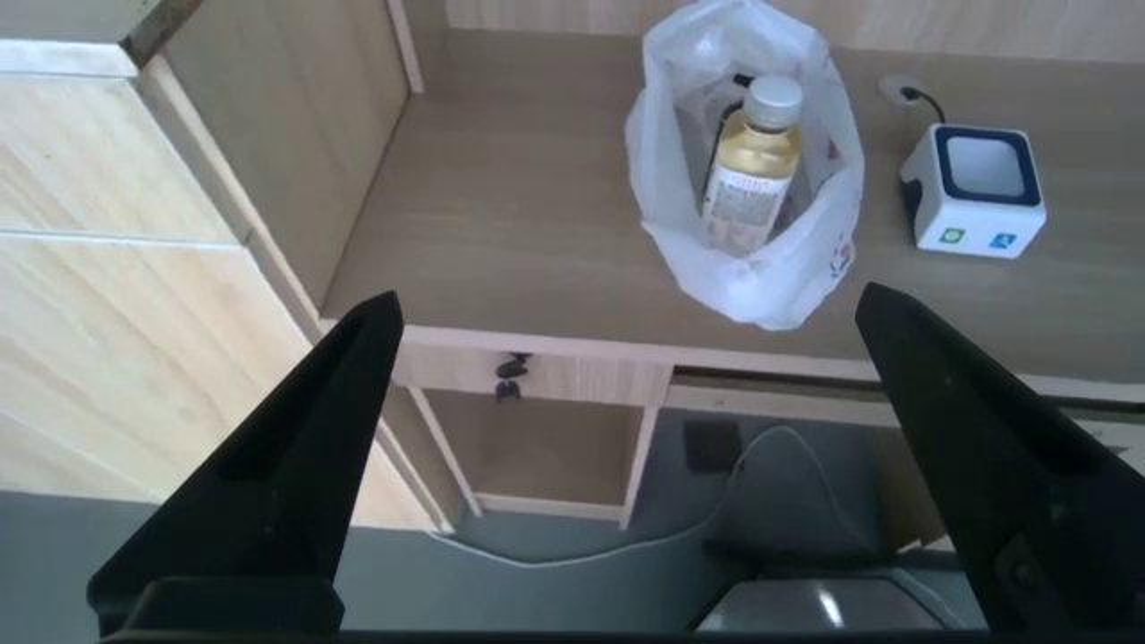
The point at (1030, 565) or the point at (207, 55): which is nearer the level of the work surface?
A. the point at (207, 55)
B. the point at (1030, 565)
A.
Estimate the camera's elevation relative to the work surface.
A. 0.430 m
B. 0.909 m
A.
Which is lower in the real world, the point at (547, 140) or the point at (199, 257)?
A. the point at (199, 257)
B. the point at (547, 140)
B.
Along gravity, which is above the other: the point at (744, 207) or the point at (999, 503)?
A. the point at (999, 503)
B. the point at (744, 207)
A.
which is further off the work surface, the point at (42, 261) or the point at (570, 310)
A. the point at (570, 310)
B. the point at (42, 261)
B.
